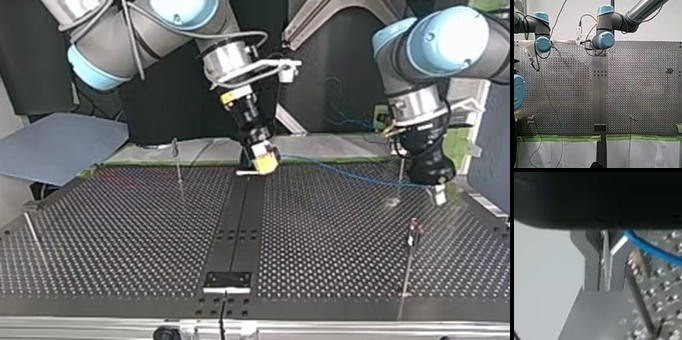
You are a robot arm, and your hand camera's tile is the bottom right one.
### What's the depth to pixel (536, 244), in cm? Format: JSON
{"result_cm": 122.8}

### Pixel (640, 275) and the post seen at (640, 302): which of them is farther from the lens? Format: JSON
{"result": "pixel (640, 275)"}

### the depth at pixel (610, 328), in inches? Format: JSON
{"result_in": 13.7}

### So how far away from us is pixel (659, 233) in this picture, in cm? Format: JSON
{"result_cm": 38.4}

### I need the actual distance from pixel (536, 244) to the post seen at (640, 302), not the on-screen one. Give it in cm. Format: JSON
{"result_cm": 96.4}

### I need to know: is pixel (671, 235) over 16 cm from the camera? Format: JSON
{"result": true}

